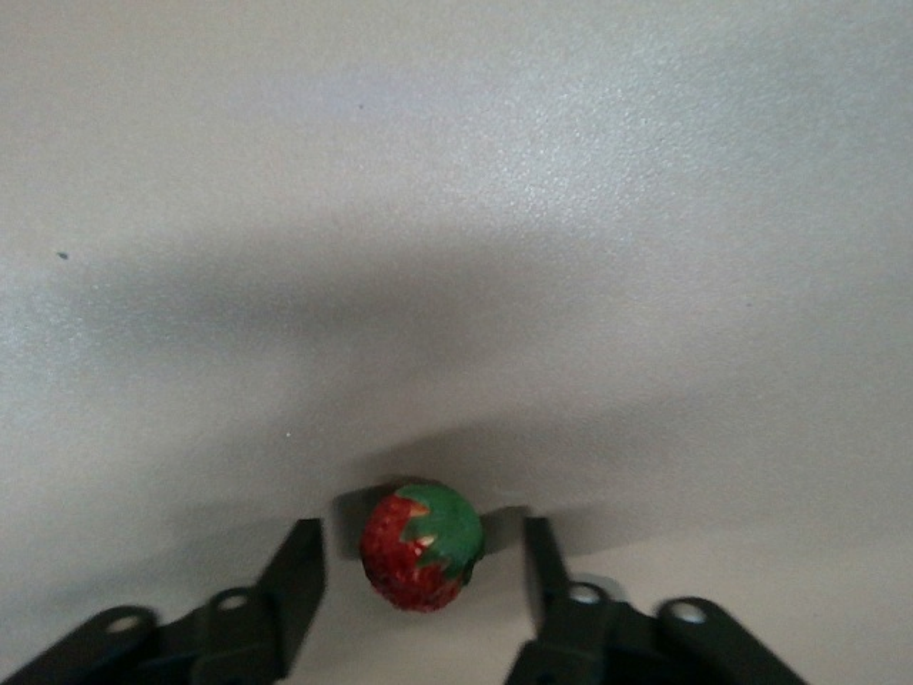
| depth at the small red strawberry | 5.5 in |
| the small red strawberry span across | 1.2 in |
